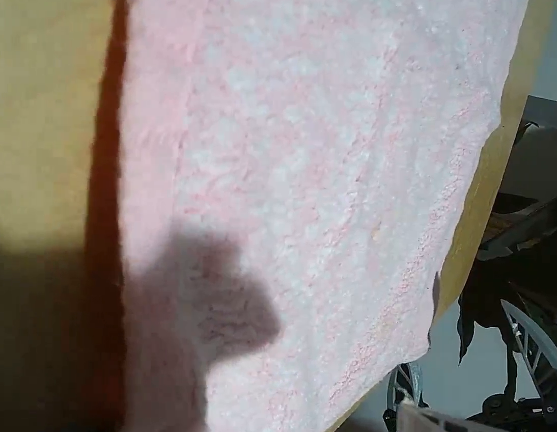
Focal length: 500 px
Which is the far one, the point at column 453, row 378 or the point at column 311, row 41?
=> The point at column 453, row 378.
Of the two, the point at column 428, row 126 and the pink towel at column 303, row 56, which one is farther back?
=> The point at column 428, row 126.
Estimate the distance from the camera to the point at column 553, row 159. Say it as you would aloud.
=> One hundred twenty-one centimetres.
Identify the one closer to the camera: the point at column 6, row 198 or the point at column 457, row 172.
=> The point at column 6, row 198.
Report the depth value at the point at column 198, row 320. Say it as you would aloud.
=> Twelve centimetres.
